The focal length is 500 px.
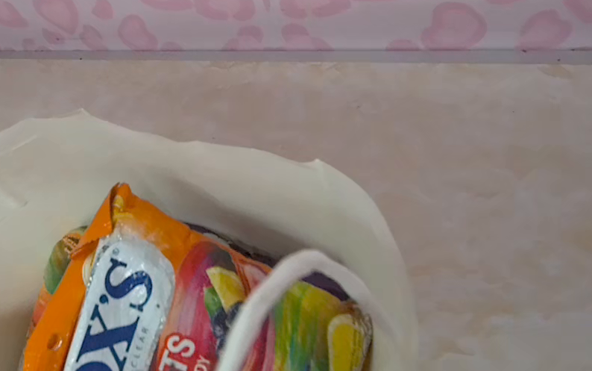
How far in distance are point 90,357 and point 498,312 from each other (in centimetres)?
32.4

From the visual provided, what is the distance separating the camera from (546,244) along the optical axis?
0.458 m

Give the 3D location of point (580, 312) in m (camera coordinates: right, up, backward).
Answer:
(0.184, -0.077, -0.430)

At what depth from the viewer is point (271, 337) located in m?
0.226

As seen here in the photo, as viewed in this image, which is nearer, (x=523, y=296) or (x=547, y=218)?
(x=523, y=296)

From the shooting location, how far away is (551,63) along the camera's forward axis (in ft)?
1.819

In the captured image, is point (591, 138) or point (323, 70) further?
point (323, 70)

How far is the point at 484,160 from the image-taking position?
1.648ft

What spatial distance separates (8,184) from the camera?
22.8 centimetres

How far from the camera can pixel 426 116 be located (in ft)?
1.751

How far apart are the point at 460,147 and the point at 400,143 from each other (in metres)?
0.049

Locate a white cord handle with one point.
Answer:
(224, 364)

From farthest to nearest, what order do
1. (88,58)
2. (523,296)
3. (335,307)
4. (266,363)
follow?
(88,58)
(523,296)
(335,307)
(266,363)

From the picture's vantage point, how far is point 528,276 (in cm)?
44.5

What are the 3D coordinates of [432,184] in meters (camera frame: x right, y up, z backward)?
(0.110, 0.004, -0.493)

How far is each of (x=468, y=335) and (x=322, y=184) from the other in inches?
9.85

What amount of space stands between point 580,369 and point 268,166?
0.942 ft

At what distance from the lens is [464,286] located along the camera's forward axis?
1.458 feet
